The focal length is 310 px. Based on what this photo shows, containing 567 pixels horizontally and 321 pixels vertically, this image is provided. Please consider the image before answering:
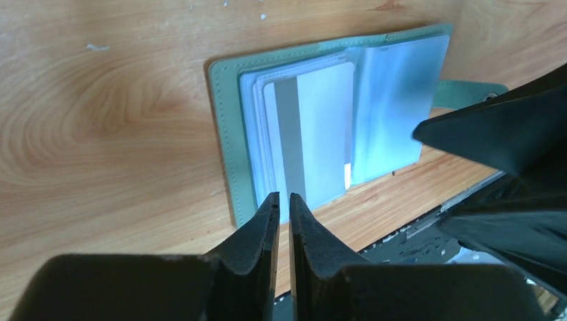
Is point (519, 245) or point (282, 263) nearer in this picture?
point (519, 245)

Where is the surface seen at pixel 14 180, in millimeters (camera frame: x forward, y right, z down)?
(116, -102, 8)

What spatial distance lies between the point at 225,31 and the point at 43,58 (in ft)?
0.219

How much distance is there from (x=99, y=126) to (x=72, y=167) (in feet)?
0.068

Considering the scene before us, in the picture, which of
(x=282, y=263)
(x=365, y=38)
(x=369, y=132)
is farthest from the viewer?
(x=282, y=263)

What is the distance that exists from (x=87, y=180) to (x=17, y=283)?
2.22 inches

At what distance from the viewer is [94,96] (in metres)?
0.117

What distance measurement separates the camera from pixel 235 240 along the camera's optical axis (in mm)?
89

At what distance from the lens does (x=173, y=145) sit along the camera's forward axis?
0.143m

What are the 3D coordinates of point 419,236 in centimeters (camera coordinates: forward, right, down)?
(32.9, 14.8, 8.2)

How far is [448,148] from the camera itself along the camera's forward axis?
19.3 centimetres

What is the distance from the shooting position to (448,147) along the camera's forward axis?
192 millimetres

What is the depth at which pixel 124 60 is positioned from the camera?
117mm

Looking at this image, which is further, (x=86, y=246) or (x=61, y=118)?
(x=86, y=246)

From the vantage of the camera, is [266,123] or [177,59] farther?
[266,123]

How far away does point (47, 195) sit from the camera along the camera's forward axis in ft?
0.408

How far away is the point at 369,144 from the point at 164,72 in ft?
0.432

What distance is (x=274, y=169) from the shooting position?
168mm

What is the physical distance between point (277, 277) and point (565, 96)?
20.8 cm

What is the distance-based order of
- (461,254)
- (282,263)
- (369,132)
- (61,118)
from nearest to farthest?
(61,118), (369,132), (282,263), (461,254)

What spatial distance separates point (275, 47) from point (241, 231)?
0.305 feet

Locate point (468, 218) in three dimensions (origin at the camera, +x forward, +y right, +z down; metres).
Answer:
(0.131, 0.080, 0.025)

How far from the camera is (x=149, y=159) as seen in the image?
0.458 feet
